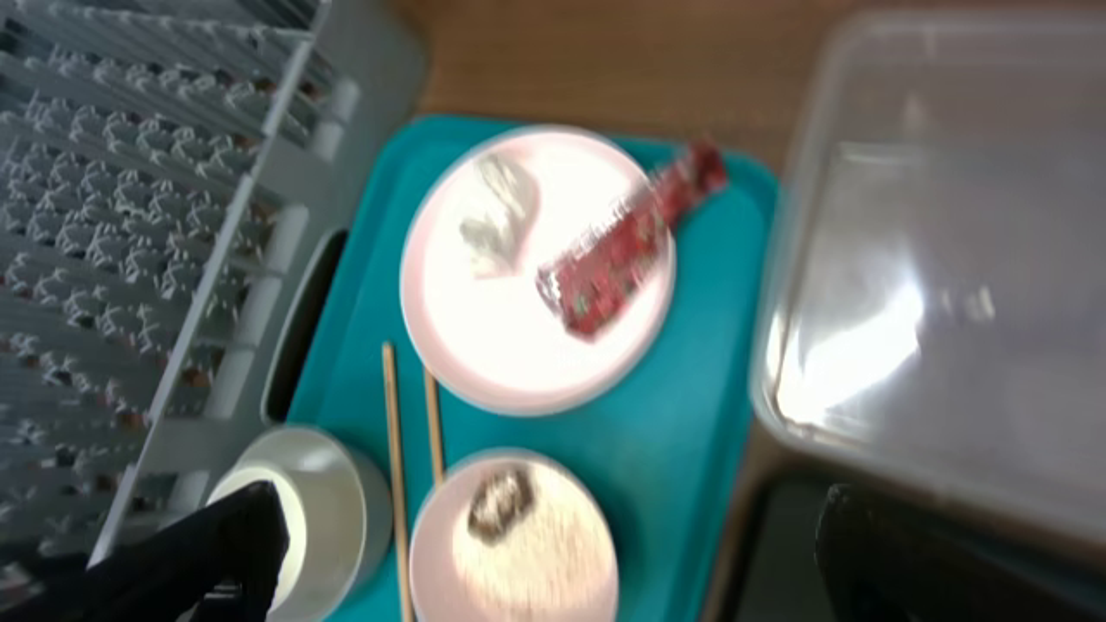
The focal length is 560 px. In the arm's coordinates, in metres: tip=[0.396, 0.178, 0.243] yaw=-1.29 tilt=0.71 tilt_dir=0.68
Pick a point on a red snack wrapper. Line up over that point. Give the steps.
Red snack wrapper: pixel (590, 282)
Spot straight below the gripper: (684, 457)
Gap right in the image ≈ -0.046 m
Gap up in the image ≈ 0.099 m
Image right, in the arm's axes = (cos(yaw), sin(yaw)) = (cos(-1.29), sin(-1.29)) = (0.277, -0.961)
Image up, in the arm's axes = (-sin(yaw), cos(yaw)) = (0.961, 0.277)
Move = gap right × image right + gap up × image up = -0.046 × (0.277, -0.961) + 0.099 × (0.961, 0.277) = (0.082, 0.072) m
Target = tip + move = (0.396, 0.178) + (0.082, 0.072) = (0.478, 0.250) m
Distance to move = √(0.082² + 0.072²) = 0.109 m
Lined up before moving (within 0.02 m)? 0.109 ≥ 0.02, so no
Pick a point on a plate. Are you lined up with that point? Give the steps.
Plate: pixel (524, 370)
Spot straight below the gripper: (684, 457)
Gap right in the image ≈ -0.098 m
Gap up in the image ≈ 0.052 m
Image right, in the arm's axes = (cos(yaw), sin(yaw)) = (cos(-1.29), sin(-1.29)) = (0.277, -0.961)
Image up, in the arm's axes = (-sin(yaw), cos(yaw)) = (0.961, 0.277)
Move = gap right × image right + gap up × image up = -0.098 × (0.277, -0.961) + 0.052 × (0.961, 0.277) = (0.023, 0.109) m
Target = tip + move = (0.396, 0.178) + (0.023, 0.109) = (0.419, 0.287) m
Distance to move = √(0.023² + 0.109²) = 0.111 m
Lined up (within 0.02 m)? 0.111 ≥ 0.02, so no
